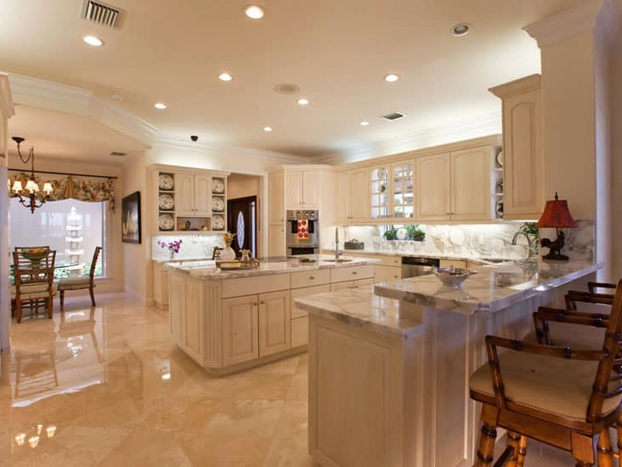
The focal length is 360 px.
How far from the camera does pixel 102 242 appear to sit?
7.46 m

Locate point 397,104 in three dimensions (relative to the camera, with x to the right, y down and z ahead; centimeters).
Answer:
(110, -163, 449)

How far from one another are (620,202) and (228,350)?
3567 millimetres

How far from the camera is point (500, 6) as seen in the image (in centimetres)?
248

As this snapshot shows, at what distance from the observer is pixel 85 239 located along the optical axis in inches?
288

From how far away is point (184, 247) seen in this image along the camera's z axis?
255 inches

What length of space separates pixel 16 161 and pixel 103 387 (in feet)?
18.6

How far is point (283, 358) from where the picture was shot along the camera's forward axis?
11.4 feet

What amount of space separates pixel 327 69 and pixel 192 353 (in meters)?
3.00

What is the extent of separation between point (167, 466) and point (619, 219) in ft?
12.5

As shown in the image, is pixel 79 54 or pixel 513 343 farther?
pixel 79 54

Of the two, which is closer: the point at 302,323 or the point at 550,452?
the point at 550,452

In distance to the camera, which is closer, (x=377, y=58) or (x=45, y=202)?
(x=377, y=58)

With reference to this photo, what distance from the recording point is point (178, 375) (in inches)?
123

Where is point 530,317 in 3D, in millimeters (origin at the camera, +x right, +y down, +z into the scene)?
(1471, 561, 2346)

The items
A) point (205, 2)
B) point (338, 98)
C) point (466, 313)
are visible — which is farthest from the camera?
point (338, 98)

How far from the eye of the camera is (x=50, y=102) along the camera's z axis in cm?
398

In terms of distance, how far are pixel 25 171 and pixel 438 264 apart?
729 cm

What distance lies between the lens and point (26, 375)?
3197mm

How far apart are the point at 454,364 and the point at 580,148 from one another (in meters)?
2.00

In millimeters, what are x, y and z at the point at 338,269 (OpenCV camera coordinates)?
(291, 376, 3765)

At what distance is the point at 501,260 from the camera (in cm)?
456

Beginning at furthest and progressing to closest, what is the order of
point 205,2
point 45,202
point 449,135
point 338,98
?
1. point 45,202
2. point 449,135
3. point 338,98
4. point 205,2
